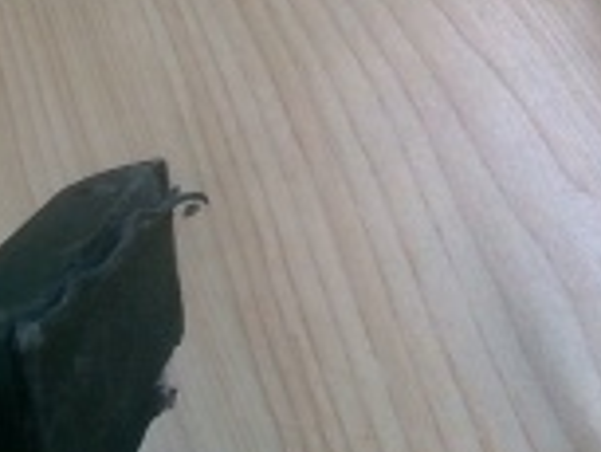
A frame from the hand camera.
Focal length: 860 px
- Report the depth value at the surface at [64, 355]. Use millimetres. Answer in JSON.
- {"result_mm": 73}
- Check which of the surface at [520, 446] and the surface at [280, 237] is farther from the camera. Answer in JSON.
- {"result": "surface at [280, 237]"}
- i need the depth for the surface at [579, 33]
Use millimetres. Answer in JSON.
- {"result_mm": 205}
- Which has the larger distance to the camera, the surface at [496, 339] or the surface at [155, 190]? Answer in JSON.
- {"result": "surface at [496, 339]"}
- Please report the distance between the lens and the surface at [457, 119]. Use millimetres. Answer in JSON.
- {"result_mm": 203}
